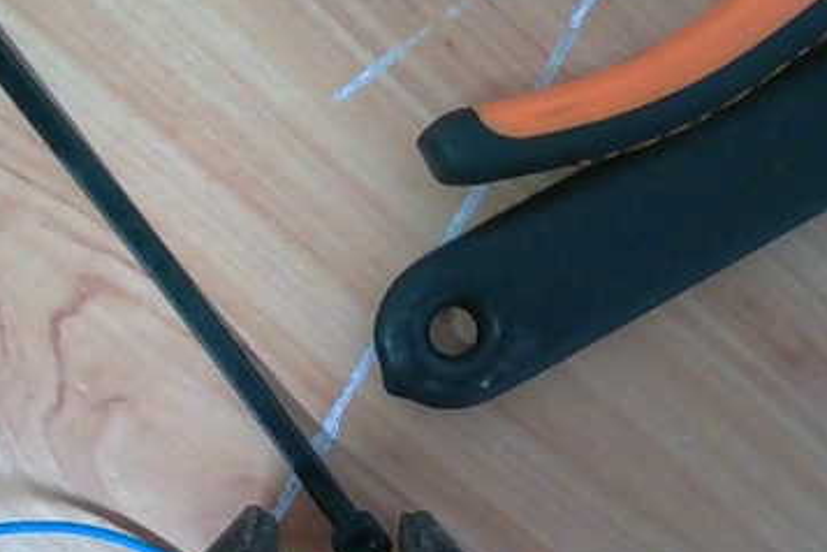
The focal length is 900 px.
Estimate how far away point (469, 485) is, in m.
0.151
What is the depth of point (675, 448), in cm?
14.9
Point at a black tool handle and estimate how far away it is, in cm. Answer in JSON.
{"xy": [598, 249], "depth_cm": 13.5}
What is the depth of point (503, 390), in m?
0.143
